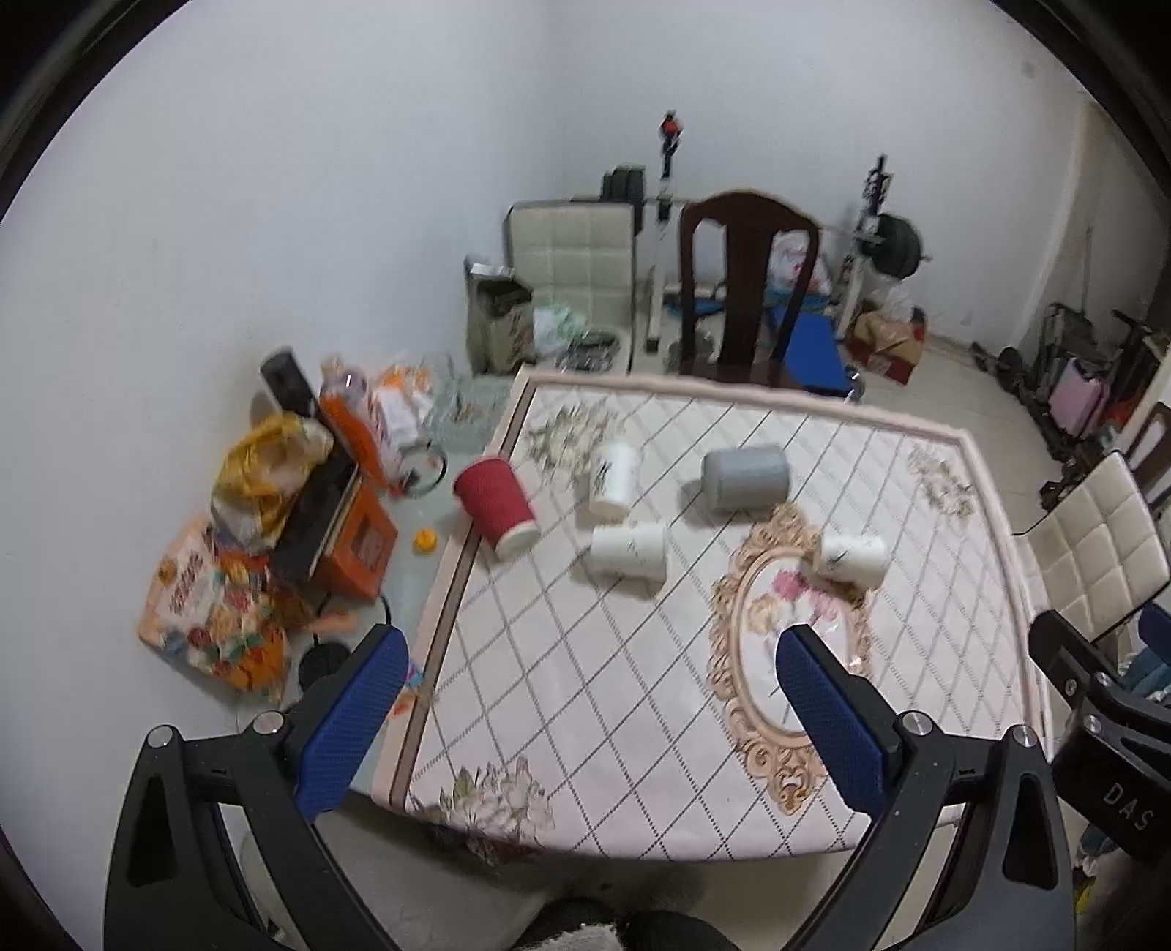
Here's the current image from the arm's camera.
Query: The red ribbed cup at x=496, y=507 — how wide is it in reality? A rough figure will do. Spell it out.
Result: Seven centimetres.
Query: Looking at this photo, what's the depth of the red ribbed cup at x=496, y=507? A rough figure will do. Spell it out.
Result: Fifty-one centimetres.
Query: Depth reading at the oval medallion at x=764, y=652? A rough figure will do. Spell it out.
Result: Forty-five centimetres.
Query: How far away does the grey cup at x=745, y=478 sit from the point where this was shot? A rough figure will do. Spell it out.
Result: Fifty-two centimetres.
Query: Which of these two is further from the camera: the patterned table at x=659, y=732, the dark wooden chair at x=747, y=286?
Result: The dark wooden chair.
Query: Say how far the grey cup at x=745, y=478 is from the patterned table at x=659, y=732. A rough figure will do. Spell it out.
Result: Thirty-one centimetres.
